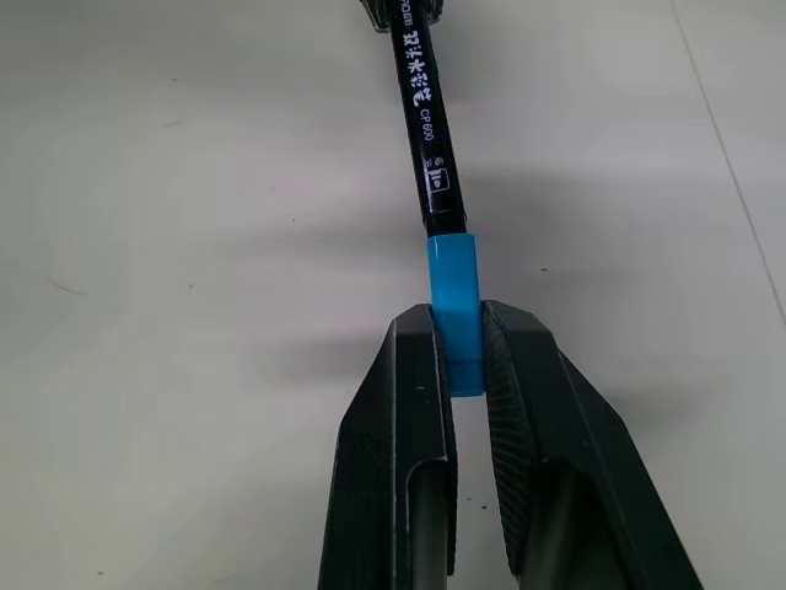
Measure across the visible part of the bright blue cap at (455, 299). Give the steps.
Real size ≈ 3.2 cm
Opposite edges: (450, 235), (464, 395)
Size in the image = √((464 - 450)² + (395 - 235)²) = 161 px
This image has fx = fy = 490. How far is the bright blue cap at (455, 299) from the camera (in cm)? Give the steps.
Distance from the camera = focal length × real size / size in the image = 490 × 3.2 / 161 = 9.7 cm
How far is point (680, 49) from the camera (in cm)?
24.2
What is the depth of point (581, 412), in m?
0.066
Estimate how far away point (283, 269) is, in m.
0.163
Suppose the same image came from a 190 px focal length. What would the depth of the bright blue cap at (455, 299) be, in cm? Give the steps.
Distance from the camera = focal length × real size / size in the image = 190 × 3.2 / 161 = 3.8 cm
